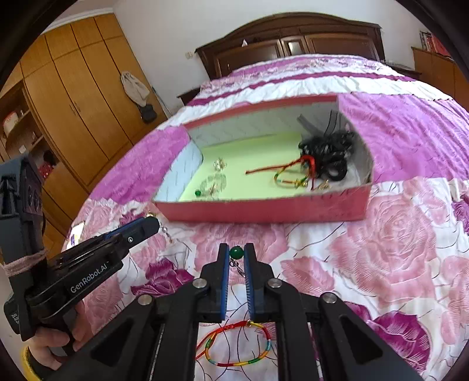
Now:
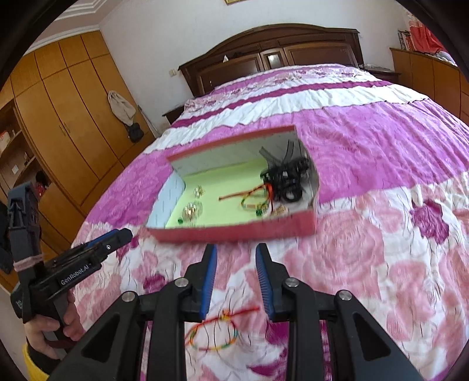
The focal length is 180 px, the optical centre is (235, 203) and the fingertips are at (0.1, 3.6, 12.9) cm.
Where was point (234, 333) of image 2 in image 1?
[266, 345]
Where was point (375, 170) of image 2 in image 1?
[417, 157]
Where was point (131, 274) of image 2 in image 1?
[131, 259]
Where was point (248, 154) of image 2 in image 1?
[281, 125]
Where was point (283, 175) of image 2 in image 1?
[324, 150]
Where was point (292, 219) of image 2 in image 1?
[347, 196]
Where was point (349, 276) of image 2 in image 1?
[405, 271]
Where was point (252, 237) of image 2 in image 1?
[291, 218]
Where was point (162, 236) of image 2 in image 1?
[173, 213]
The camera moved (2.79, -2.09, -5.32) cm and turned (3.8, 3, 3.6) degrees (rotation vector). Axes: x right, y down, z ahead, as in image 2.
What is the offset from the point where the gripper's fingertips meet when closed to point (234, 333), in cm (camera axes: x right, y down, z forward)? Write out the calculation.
Same point in image 1: (266, 345)
Lens distortion: too large to triangulate
Depth by eye ≈ 15.6 cm
Right of the camera ≈ -0.1 cm
Down from the camera ≈ 13.9 cm
Offset = (right, down, depth) − fingertips = (-0.1, 13.9, 15.6) − (0.1, 3.6, 12.9) = (-0.2, 10.3, 2.7) cm
Would the fingertips close on that exact spot? no
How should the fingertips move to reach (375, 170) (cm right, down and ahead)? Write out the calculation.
Same point in image 1: (417, 157)
Lens distortion: too large to triangulate
Depth by eye ≈ 22.5 cm
Right of the camera ≈ 22.8 cm
Down from the camera ≈ -5.4 cm
Offset = (right, down, depth) − fingertips = (22.8, -5.4, 22.5) − (0.1, 3.6, 12.9) = (22.7, -9.0, 9.6) cm
Would the fingertips close on that exact spot? no
